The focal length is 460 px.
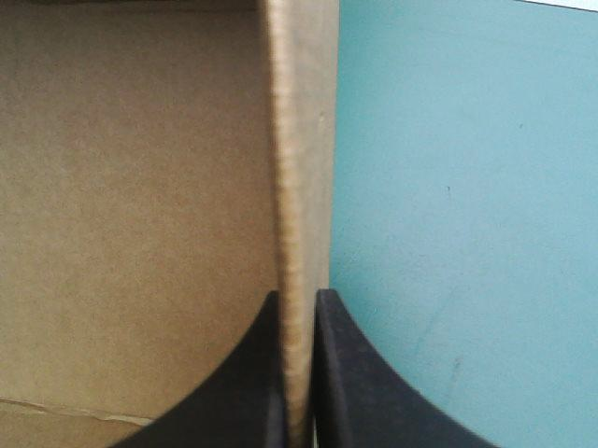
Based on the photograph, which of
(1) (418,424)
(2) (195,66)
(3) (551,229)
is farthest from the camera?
(3) (551,229)

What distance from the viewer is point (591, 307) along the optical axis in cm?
36.4

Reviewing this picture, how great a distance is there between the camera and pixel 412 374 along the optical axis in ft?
1.199

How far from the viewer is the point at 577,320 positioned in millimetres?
362

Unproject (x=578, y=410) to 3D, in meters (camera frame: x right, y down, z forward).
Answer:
(0.206, 0.153, 0.341)

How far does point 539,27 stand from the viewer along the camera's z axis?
452mm

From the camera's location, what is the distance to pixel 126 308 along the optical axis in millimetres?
181

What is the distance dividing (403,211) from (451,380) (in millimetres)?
142

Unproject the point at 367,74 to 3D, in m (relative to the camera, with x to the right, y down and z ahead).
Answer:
(0.070, -0.129, 0.463)

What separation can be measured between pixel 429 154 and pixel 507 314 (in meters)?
0.151

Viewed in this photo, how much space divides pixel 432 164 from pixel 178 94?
309 mm

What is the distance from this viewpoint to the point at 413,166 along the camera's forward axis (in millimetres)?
424

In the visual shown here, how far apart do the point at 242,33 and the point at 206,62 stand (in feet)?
0.050

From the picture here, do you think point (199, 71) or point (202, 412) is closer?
point (202, 412)

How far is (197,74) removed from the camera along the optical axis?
0.158m

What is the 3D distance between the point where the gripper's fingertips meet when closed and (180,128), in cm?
8.2

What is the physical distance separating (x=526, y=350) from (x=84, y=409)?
1.031ft

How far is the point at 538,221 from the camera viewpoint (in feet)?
1.285

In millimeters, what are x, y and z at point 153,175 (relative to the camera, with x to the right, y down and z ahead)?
(-52, -10, 167)

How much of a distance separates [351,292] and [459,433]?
1.098 feet

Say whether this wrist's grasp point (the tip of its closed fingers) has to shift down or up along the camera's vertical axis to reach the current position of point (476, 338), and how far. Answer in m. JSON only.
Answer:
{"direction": "down", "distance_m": 0.076}

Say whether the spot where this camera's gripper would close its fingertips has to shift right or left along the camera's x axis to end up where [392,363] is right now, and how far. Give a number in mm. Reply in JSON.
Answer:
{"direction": "right", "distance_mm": 74}

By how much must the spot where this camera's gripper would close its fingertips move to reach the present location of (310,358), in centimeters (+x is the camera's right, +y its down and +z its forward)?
(0.1, 0.0, -2.7)

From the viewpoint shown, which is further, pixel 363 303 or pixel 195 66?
pixel 363 303

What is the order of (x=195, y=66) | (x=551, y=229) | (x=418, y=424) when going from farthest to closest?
(x=551, y=229)
(x=195, y=66)
(x=418, y=424)

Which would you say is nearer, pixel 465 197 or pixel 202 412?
pixel 202 412

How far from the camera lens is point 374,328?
38.2cm
